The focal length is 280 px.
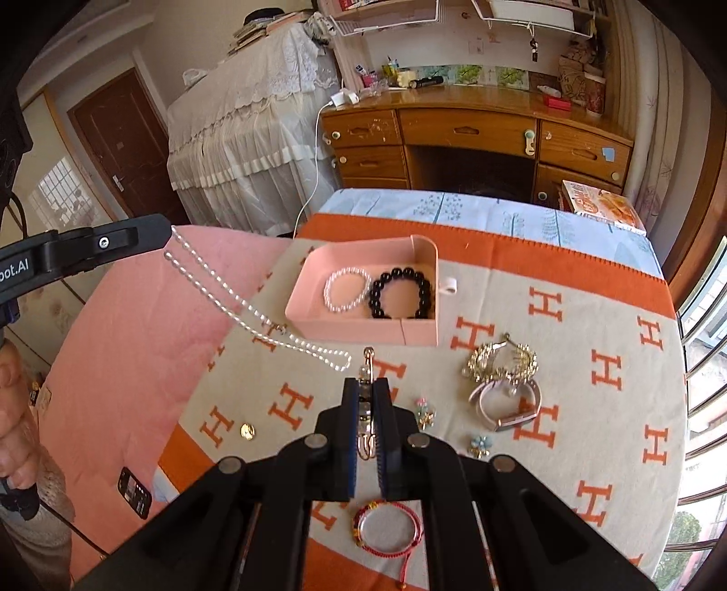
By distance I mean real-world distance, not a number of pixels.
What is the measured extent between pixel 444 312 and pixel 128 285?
4.413 ft

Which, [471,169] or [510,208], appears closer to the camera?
[510,208]

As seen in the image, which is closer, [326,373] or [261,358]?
[326,373]

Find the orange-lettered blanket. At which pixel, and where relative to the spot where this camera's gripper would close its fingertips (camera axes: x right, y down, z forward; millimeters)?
(590,409), offset (236, 64, 77)

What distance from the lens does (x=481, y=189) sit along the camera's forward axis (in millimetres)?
1143

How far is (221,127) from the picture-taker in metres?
1.140

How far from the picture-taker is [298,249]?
1.544 feet

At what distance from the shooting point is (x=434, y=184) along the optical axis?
3.876ft

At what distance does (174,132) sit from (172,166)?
28.6 centimetres

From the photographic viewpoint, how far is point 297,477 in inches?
2.49

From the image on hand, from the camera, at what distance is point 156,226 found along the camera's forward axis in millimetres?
108

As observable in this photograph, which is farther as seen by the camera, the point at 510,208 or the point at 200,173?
the point at 200,173

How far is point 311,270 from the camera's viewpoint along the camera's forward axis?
38.2 centimetres

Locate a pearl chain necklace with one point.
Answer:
(255, 313)

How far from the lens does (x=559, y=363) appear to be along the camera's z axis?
24.7 cm

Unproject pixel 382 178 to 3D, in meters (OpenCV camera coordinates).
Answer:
(0.077, -0.580, 1.097)

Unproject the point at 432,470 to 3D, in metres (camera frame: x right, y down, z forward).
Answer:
(0.018, 0.042, 0.065)

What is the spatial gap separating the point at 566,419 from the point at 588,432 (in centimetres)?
3.2

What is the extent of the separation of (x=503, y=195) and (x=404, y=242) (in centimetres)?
104.3

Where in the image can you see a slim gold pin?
(368, 358)
